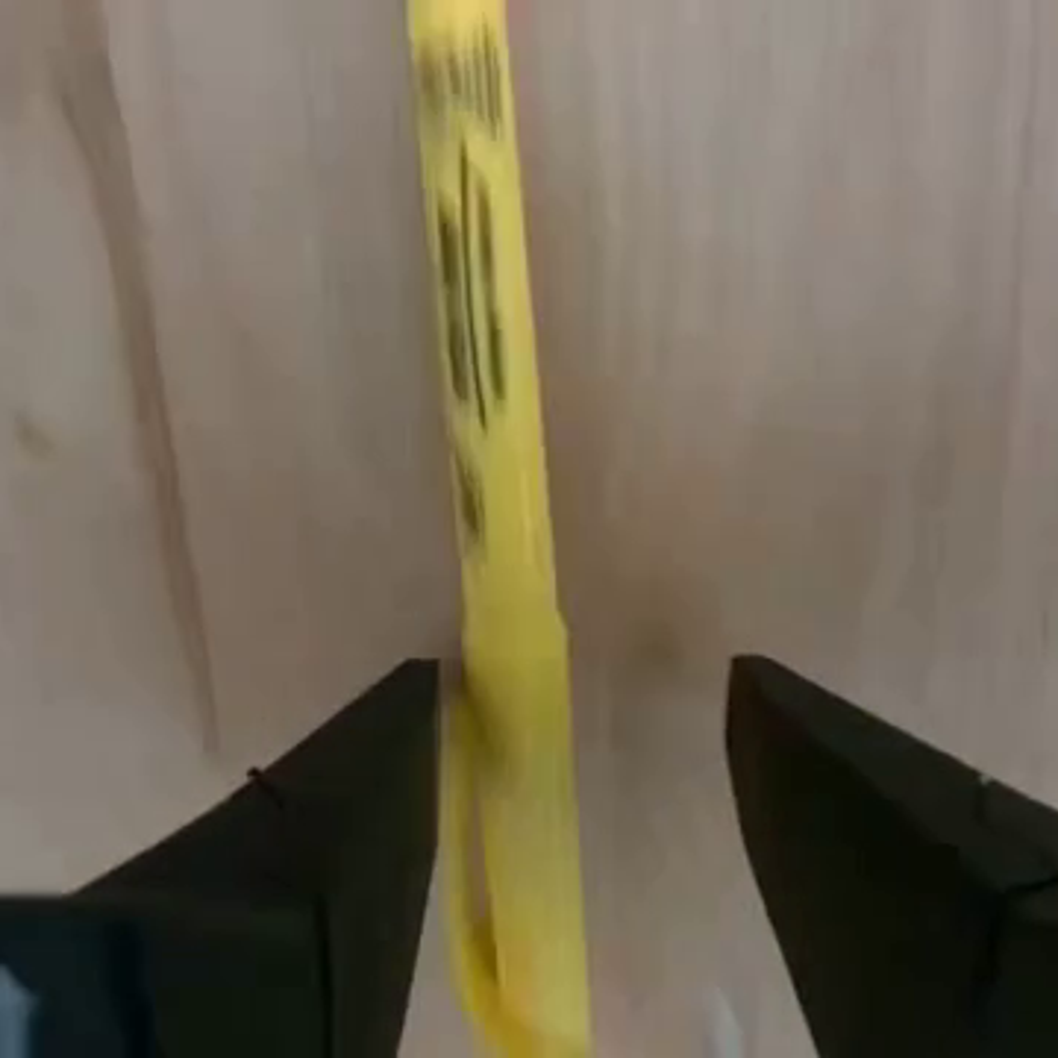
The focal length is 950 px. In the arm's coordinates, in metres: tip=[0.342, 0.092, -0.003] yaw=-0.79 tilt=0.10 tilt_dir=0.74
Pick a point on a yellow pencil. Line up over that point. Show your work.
Yellow pencil: at (492, 474)
Spot straight below the gripper: (582, 691)
Error right in the image: about -0.011 m
Error up in the image: about 0.026 m
Image right, in the arm's axes = (cos(yaw), sin(yaw)) = (cos(-0.79), sin(-0.79)) = (0.704, -0.710)
Image up, in the arm's axes = (-sin(yaw), cos(yaw)) = (0.710, 0.704)
Move = error right * image right + error up * image up = -0.011 * (0.704, -0.710) + 0.026 * (0.710, 0.704) = (0.011, 0.026) m
New position = tip + move = (0.342, 0.092) + (0.011, 0.026) = (0.353, 0.118) m
Distance to move = sqrt(0.011^2 + 0.026^2) = 0.028 m
Lined up already (within 0.02 m)? 0.028 >= 0.02, so no
